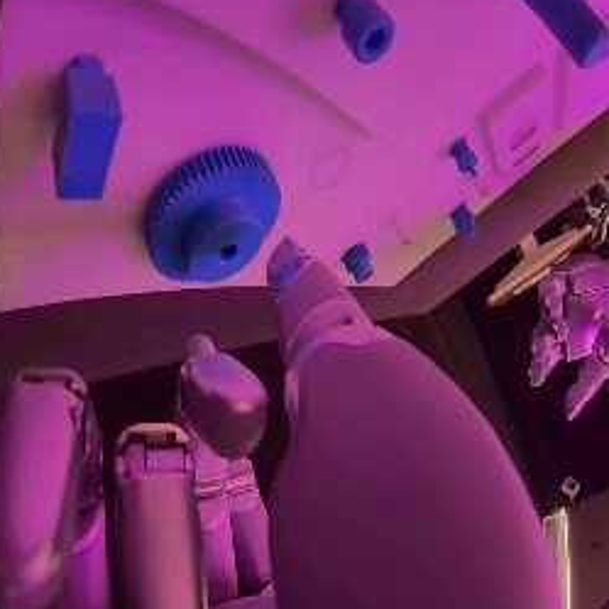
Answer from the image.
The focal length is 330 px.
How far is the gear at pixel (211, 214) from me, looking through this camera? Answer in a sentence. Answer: The estimated depth of the gear at pixel (211, 214) from the camera is 5.0 in.
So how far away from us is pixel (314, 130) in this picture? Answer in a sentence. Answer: The camera sees pixel (314, 130) at a depth of 5.6 in.
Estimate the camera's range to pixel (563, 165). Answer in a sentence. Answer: The image puts pixel (563, 165) at a depth of 13.4 in.
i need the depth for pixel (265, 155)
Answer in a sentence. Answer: The z-distance from the camera to pixel (265, 155) is 5.5 in.
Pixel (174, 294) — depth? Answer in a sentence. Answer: Pixel (174, 294) lies at roughly 7.4 in from the camera.
